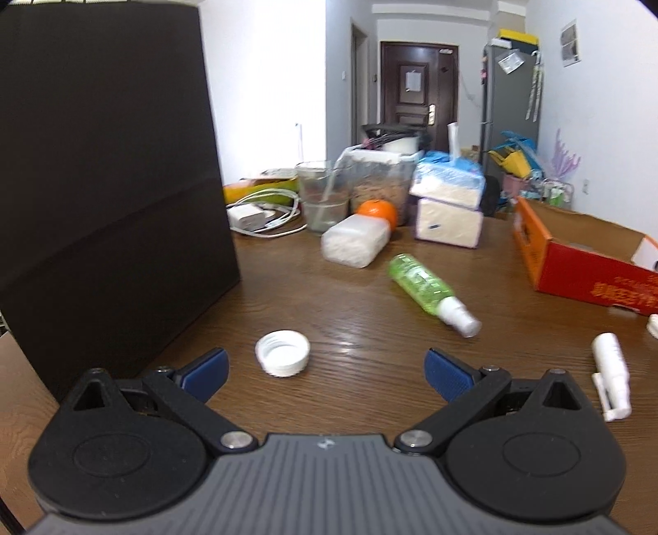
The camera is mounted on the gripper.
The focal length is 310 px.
[request] Along the viewing direction, how far away is the cardboard box near column 581, row 257? Give it in cm. Digits only.
[reply] 27.7
[request] Where along the depth axis is the white container near column 353, row 242, counting from the camera? Give it in cm. Digits only.
[reply] 37.1
[request] Teleop here, how wide is the white container near column 353, row 242 so I can set the jaws? Give it in cm. Digits only.
[reply] 8.4
